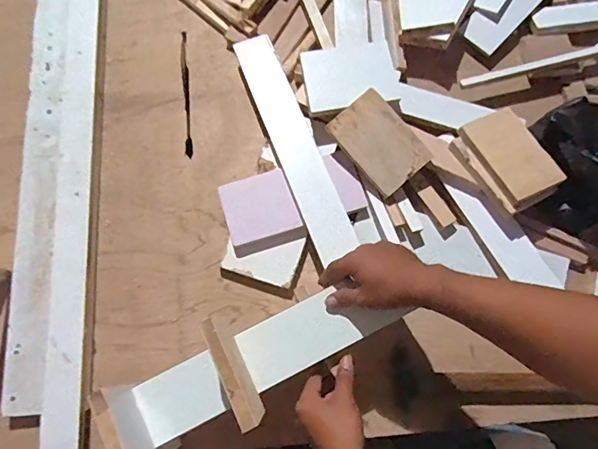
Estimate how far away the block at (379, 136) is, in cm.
70.4
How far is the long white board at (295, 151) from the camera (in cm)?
71.5
